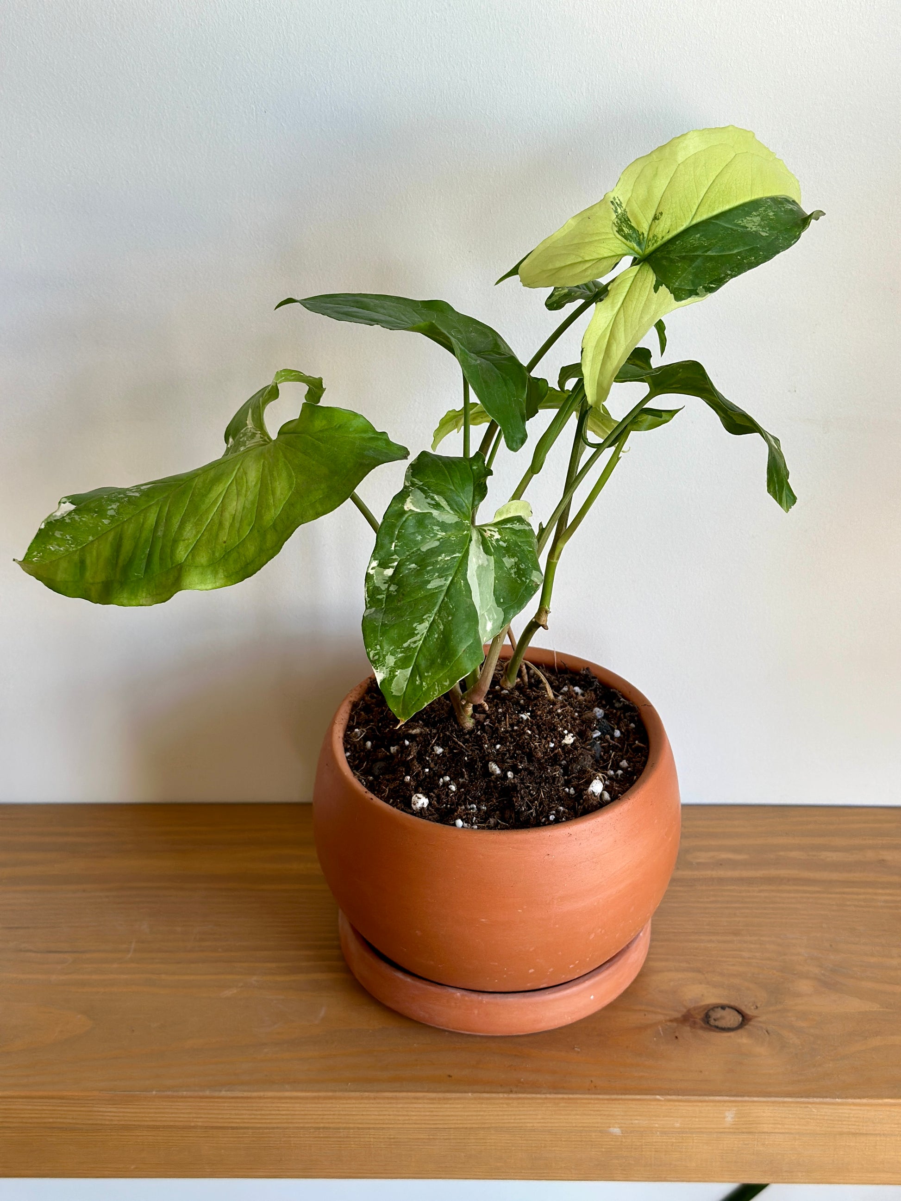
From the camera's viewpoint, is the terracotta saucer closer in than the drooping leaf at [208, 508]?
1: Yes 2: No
2: No
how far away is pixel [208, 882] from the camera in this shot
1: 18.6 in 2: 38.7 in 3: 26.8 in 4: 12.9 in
3: 26.8 in
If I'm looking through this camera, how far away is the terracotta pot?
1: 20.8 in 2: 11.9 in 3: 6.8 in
1: 20.8 in
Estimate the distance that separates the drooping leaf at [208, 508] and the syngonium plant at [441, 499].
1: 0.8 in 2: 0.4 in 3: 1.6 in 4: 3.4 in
4: 3.4 in
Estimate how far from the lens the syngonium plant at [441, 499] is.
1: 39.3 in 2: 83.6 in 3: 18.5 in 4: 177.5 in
3: 18.5 in
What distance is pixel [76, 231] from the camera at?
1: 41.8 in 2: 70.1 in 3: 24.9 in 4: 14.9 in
3: 24.9 in
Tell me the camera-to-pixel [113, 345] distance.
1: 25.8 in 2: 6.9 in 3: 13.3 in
1: 25.8 in
